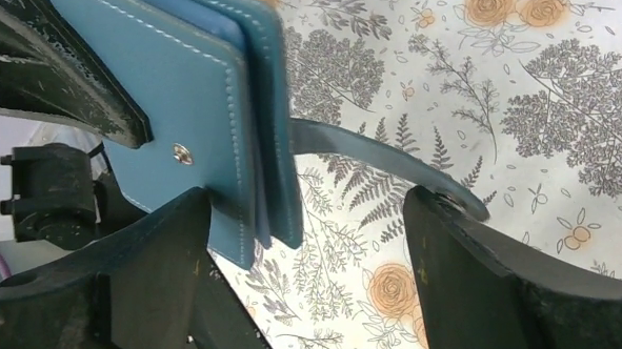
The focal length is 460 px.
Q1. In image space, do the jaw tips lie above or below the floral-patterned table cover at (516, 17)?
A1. In the photo, the jaw tips are below the floral-patterned table cover at (516, 17).

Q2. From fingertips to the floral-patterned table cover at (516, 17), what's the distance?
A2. Measured from the fingertips, the floral-patterned table cover is 280 mm away.

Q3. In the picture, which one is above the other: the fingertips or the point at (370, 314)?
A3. The fingertips appear above the point at (370, 314) in the picture.

